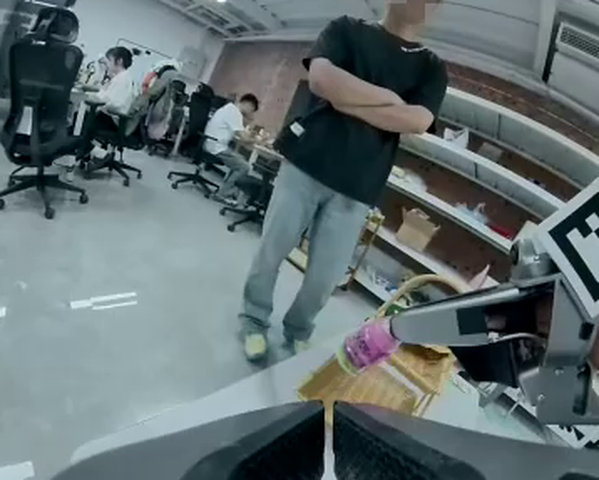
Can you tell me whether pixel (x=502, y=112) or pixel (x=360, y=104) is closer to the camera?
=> Pixel (x=360, y=104)
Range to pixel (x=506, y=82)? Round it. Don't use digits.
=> One hundred eighty-three centimetres
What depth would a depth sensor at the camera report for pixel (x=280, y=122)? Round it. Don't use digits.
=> Three hundred fifty-nine centimetres
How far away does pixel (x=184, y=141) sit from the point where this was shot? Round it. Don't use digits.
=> Two hundred sixty-seven centimetres
